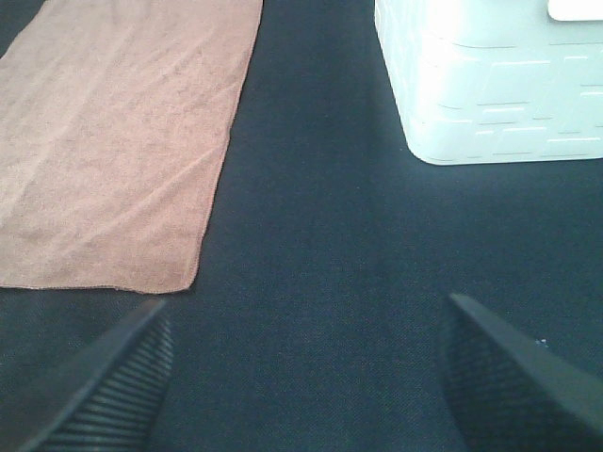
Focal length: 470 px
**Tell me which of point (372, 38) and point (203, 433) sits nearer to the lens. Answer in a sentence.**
It's point (203, 433).

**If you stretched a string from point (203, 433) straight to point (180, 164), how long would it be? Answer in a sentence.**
I'd say 10.0in.

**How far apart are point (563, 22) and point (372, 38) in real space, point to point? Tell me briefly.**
11.5in or so.

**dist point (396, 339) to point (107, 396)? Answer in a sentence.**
The distance is about 11.9in.

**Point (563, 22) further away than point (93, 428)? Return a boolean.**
True

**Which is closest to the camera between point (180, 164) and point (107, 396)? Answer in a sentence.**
It looks like point (107, 396) is nearer.

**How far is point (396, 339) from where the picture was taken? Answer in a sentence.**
That's 14.2in.

